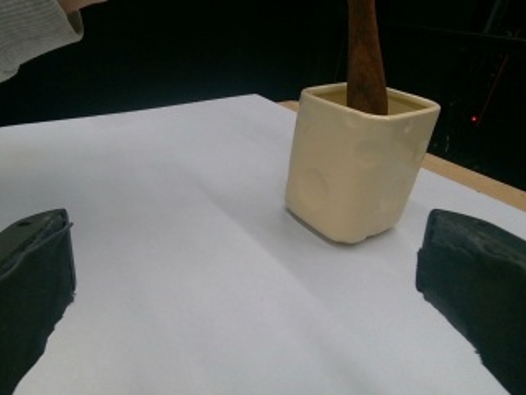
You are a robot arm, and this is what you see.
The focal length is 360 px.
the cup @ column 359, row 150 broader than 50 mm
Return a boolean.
True
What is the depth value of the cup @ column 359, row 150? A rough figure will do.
Roughly 24 cm
